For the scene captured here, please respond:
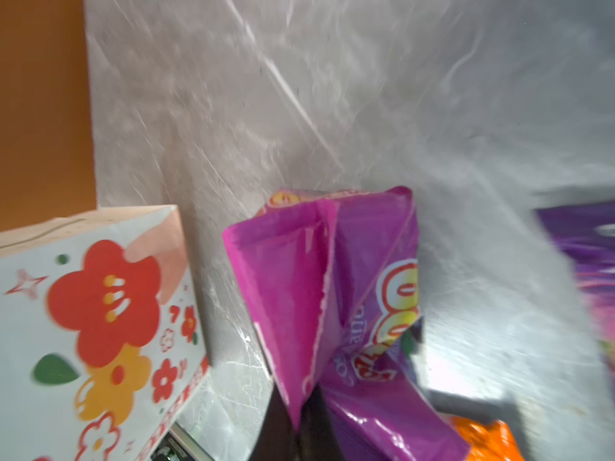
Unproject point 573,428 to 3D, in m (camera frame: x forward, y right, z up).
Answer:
(0.159, 0.152, -0.106)

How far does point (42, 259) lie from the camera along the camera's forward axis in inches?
6.89

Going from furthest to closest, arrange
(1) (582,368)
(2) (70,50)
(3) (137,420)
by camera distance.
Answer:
(2) (70,50)
(3) (137,420)
(1) (582,368)

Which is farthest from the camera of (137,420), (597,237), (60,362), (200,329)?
(200,329)

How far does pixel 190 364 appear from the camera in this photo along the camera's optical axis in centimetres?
30.9

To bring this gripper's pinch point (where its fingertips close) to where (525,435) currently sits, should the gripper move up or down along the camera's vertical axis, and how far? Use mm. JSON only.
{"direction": "down", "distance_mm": 72}

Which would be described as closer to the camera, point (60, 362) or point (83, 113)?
point (60, 362)

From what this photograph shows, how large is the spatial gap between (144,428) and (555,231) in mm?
354

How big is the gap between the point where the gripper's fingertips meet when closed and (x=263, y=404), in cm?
24.5

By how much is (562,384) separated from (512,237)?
83 mm

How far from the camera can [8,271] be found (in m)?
0.158

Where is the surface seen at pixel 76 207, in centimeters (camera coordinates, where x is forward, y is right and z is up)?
(48.2, -45.1, 4.2)

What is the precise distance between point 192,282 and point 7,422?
192 mm

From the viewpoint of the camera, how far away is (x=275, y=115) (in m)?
0.239

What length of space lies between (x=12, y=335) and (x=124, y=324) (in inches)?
2.97

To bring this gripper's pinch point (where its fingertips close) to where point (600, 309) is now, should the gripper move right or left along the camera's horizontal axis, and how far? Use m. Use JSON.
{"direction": "right", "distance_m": 0.139}

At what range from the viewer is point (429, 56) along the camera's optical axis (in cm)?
17.0

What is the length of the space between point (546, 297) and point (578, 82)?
0.359ft

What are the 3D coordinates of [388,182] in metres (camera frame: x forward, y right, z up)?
(0.194, 0.059, 0.034)

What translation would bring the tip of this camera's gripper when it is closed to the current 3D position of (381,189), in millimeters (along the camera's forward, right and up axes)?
(102, 61, 77)

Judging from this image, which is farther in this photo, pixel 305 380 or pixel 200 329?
pixel 200 329

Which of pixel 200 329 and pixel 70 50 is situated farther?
pixel 70 50

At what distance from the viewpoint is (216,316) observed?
0.320 meters

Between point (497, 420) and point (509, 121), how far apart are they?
17.1 centimetres

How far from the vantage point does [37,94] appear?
1.347ft

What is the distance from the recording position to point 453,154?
17.0 centimetres

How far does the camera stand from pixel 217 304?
31.8 centimetres
